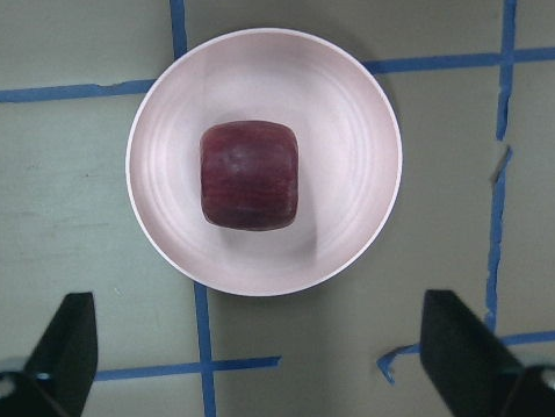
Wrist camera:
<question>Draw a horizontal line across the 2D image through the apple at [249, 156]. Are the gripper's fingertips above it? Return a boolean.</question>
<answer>False</answer>
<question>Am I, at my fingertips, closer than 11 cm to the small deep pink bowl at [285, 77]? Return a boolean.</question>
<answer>False</answer>
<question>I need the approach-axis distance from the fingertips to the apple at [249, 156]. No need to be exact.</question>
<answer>18 cm</answer>
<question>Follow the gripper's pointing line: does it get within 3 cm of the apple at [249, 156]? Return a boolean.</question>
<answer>True</answer>
